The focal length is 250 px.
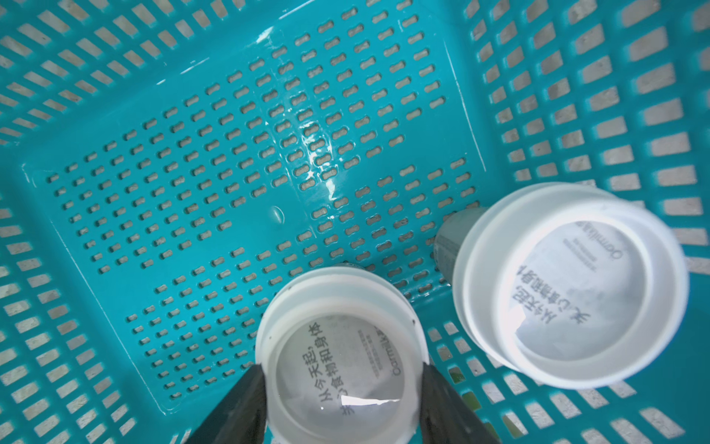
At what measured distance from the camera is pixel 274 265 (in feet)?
0.540

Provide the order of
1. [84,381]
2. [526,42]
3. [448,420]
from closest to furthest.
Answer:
1. [448,420]
2. [526,42]
3. [84,381]

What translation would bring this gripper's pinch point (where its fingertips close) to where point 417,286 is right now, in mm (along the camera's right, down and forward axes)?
(47, -17, 68)

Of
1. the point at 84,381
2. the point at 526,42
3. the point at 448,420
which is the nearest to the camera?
the point at 448,420

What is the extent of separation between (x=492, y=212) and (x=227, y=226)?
0.147 meters

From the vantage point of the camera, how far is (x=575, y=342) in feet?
0.294

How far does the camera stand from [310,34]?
0.142m

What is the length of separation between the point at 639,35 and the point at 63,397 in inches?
12.19

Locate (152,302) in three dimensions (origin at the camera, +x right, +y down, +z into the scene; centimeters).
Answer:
(-13.2, 4.5, 16.9)

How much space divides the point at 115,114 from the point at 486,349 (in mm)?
230

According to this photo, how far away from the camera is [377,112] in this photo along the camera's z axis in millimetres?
147

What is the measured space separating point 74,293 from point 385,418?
210 mm

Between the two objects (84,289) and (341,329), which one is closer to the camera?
(341,329)

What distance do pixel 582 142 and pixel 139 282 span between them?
0.263 m

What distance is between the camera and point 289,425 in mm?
83

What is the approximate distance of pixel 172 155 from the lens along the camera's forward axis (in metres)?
0.154

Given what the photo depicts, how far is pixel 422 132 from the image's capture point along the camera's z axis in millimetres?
148

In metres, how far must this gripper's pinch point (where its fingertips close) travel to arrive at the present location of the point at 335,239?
0.080

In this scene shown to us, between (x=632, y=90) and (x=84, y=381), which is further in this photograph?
(x=84, y=381)

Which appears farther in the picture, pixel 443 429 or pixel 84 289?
pixel 84 289

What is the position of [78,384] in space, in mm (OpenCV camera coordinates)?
(-167, 89, 154)

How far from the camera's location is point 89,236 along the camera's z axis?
163 mm

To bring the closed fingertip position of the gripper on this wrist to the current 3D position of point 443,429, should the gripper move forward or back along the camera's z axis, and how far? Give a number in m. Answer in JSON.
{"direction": "back", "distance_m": 0.024}

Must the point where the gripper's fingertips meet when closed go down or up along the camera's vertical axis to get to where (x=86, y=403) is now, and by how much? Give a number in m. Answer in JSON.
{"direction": "down", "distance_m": 0.049}

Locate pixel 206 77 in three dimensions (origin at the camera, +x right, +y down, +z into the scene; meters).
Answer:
(-0.083, -0.085, 0.147)

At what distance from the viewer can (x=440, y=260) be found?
5.61 inches

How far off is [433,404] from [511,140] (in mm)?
138
